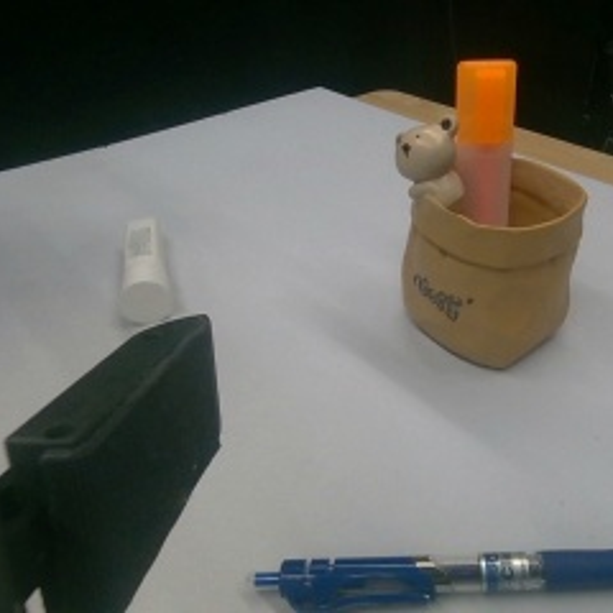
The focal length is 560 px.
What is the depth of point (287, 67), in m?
1.129
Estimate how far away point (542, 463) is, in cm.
22.2
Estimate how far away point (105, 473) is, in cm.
6.1
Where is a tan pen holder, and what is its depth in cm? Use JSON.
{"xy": [489, 274], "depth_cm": 23.3}
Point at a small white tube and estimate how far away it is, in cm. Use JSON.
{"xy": [146, 300], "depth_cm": 29.4}
